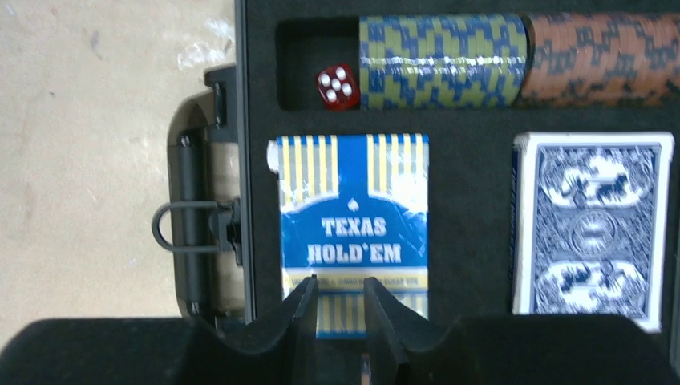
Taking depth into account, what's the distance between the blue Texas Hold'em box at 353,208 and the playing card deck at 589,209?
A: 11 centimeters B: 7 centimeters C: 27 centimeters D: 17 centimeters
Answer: A
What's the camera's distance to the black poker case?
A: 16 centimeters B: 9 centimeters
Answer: A
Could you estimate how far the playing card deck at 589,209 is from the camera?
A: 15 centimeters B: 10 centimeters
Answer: A
